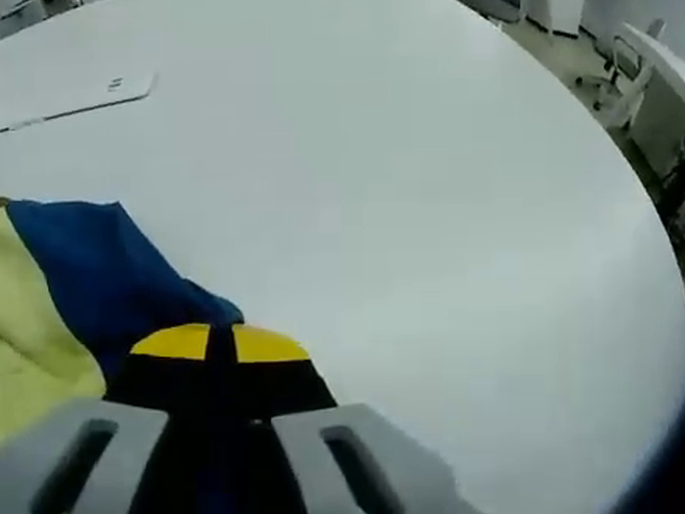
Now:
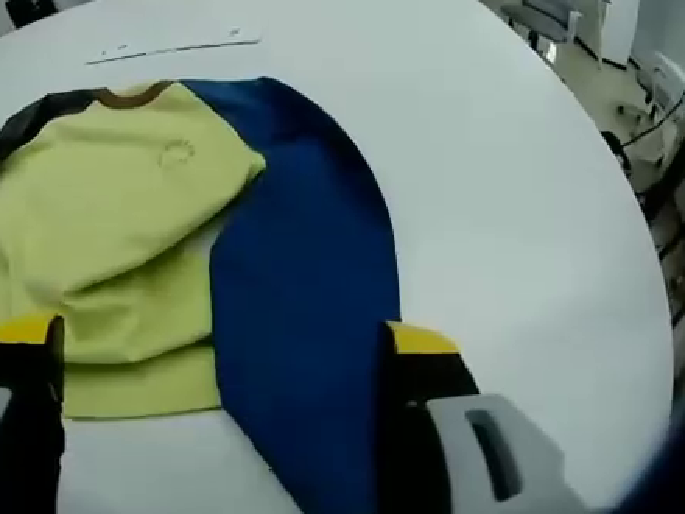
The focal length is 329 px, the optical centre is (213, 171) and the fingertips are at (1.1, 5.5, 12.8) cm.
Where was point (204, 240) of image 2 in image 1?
out of view
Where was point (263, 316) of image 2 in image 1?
out of view
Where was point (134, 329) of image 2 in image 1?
out of view
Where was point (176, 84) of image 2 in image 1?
[2, 209]
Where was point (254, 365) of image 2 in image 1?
out of view
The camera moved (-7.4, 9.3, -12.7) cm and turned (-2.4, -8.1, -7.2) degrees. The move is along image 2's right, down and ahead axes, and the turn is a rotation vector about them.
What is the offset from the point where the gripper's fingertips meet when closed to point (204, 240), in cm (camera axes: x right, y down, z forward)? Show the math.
Match in image 1: out of view, so can't triangulate
Estimated depth: about 20.6 cm
Right of the camera = (x - centre x) * depth / focal length = (204 - 213) * 20.6 / 329 = -0.6 cm
Down from the camera = (y - centre y) * depth / focal length = (240 - 171) * 20.6 / 329 = 4.3 cm
Offset = (right, down, depth) - fingertips = (-0.6, 4.3, 20.6) - (1.1, 5.5, 12.8) = (-1.7, -1.2, 7.8) cm
Between the fingers? no
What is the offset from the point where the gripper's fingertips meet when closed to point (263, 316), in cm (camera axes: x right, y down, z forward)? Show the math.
Match in image 1: out of view, so can't triangulate
Estimated depth: about 15.7 cm
Right of the camera: about 2.6 cm
Down from the camera: about 7.5 cm
Offset = (right, down, depth) - fingertips = (2.6, 7.5, 15.7) - (1.1, 5.5, 12.8) = (1.5, 2.0, 2.9) cm
Between the fingers? no
